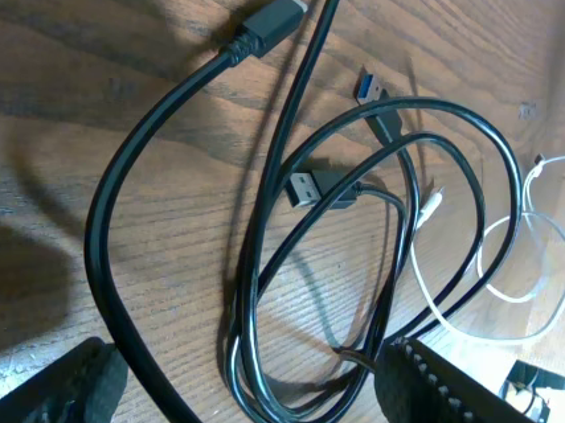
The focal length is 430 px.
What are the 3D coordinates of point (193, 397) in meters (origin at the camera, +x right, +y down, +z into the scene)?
(-0.030, 0.062, 0.141)

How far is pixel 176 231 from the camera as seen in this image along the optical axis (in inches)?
4.76

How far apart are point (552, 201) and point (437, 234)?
632 mm

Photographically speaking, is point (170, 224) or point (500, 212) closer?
point (170, 224)

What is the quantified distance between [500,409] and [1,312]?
95mm

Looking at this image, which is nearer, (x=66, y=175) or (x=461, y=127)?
(x=66, y=175)

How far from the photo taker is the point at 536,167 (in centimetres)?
58.3

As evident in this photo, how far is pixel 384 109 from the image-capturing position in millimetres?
187

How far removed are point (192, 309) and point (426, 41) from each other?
0.606 ft

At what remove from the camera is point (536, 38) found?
17.01 inches

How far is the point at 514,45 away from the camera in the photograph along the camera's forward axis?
0.372m

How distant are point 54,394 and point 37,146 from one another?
0.049m

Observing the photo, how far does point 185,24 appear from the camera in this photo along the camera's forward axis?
108 mm

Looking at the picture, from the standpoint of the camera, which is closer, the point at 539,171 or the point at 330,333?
the point at 330,333

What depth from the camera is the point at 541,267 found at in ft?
3.006

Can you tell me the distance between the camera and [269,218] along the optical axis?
15.4 centimetres

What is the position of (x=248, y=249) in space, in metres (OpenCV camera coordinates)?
(-0.012, 0.013, 0.143)
